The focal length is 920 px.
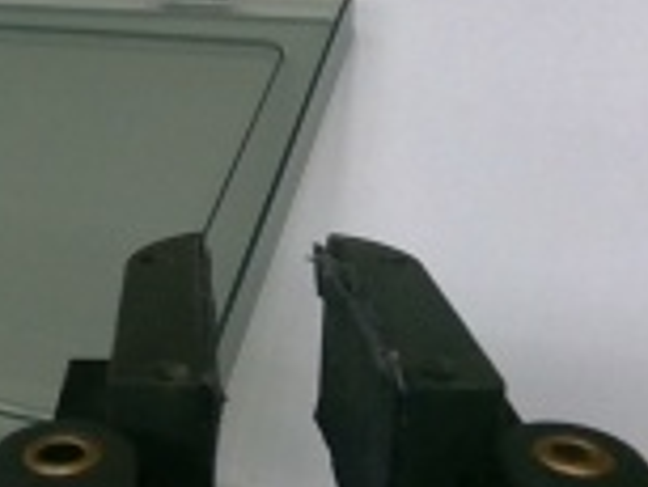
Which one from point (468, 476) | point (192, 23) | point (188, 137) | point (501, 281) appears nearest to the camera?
point (468, 476)

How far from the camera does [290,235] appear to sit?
184 mm

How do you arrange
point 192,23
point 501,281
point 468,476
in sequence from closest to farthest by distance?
point 468,476
point 501,281
point 192,23

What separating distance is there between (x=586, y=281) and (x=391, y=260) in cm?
8.3

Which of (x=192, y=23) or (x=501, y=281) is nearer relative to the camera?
(x=501, y=281)

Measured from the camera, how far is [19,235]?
0.188 m

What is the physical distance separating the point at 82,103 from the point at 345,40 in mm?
62

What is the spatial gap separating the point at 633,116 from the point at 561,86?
0.016 metres

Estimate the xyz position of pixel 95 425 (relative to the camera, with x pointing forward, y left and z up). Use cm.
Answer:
(7.2, 1.8, -1.5)

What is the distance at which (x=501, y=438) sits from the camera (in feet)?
0.251

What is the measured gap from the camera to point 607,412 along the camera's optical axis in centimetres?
15.8

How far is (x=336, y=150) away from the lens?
0.196m

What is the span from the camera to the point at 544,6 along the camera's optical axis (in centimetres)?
21.6

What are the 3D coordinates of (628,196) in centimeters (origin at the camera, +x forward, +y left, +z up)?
(18.4, -5.6, 0.9)

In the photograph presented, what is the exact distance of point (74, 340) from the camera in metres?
0.171

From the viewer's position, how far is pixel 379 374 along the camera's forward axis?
81 mm

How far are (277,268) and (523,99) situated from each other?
0.065m

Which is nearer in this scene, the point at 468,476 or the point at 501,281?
the point at 468,476

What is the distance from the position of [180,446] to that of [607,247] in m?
0.121

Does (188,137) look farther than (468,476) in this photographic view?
Yes

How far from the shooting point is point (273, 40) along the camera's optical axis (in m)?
0.217

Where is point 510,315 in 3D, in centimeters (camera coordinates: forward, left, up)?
(17.0, -3.2, -1.3)

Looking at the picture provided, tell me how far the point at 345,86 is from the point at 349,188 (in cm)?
2.9
